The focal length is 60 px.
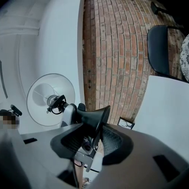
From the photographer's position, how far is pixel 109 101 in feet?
2.105

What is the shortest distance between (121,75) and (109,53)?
24.6cm

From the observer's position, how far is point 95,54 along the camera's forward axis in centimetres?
51.4

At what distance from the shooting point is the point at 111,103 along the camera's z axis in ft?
2.096

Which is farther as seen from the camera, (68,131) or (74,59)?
(74,59)

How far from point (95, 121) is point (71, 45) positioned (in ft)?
2.273

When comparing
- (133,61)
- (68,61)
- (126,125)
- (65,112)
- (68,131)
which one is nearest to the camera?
(68,131)

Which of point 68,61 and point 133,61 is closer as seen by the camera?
point 133,61

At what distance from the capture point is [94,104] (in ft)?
2.454

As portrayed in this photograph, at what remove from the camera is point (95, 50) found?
19.62 inches

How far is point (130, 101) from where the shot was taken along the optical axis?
20.98 inches

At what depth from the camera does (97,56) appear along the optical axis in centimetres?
51.3

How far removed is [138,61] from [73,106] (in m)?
0.600

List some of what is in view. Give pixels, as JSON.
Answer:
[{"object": "shade", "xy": [51, 99]}]

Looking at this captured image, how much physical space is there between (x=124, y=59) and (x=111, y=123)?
81.6 centimetres

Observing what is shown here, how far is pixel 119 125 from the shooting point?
26.57 inches

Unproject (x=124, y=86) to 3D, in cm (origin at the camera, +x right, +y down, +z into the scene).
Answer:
(29.9, -7.9, 51.4)

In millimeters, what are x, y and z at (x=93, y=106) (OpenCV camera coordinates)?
(-18, 169, 770)
